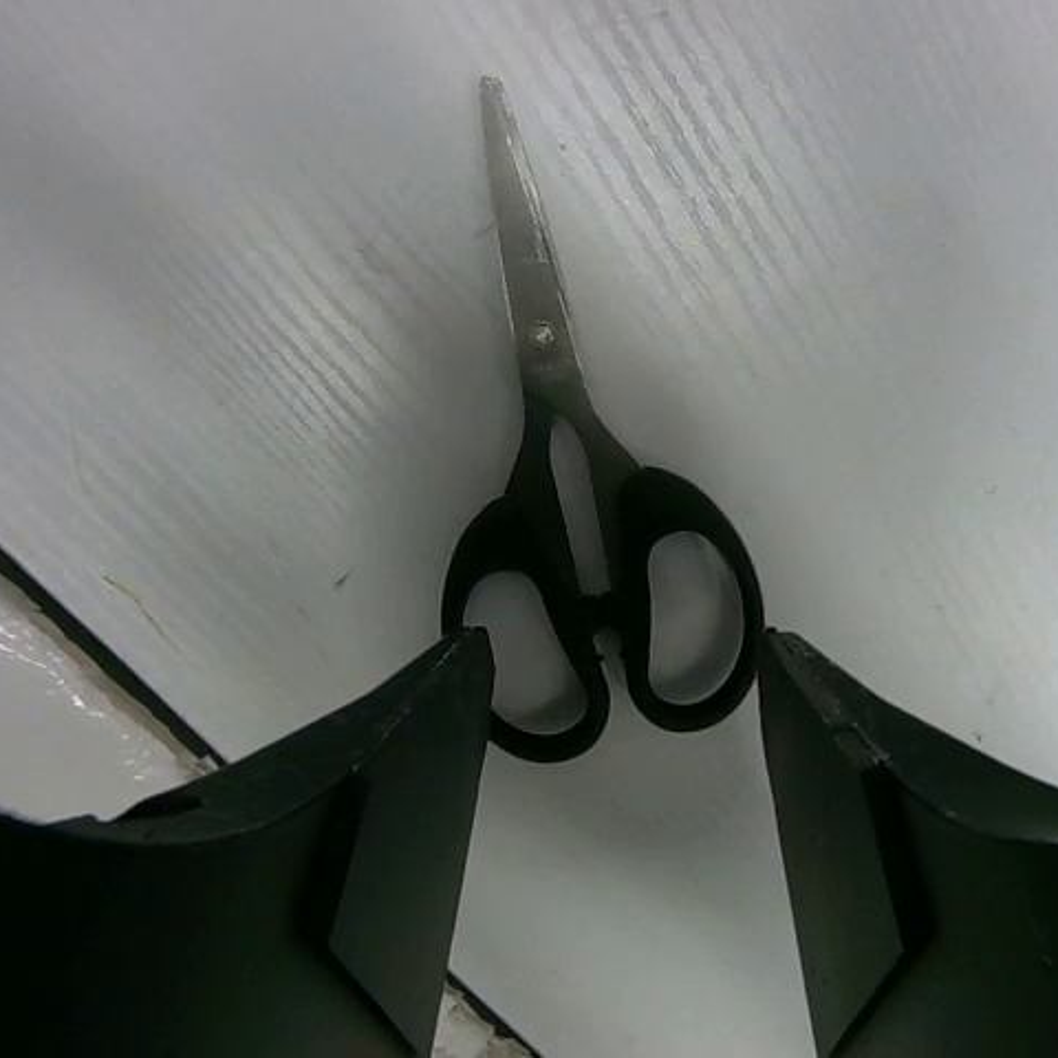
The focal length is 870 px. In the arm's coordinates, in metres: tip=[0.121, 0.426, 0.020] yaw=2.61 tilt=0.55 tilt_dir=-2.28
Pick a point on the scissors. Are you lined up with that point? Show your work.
Scissors: at (644, 505)
Where the gripper would land: (613, 614)
Error right in the picture: about 0.005 m
Error up in the picture: about 0.021 m
Picture right, in the arm's axes = (cos(yaw), sin(yaw)) = (cos(2.61), sin(2.61)) = (-0.862, 0.507)
Picture up, in the arm's axes = (-sin(yaw), cos(yaw)) = (-0.507, -0.862)
Move = error right * picture right + error up * picture up = 0.005 * (-0.862, 0.507) + 0.021 * (-0.507, -0.862) = (-0.015, -0.016) m
Goal = tip + move = (0.121, 0.426) + (-0.015, -0.016) = (0.106, 0.410) m
Distance to move = sqrt((-0.015)^2 + (-0.016)^2) = 0.022 m
Lined up (within 0.02 m)? 0.022 >= 0.02, so no
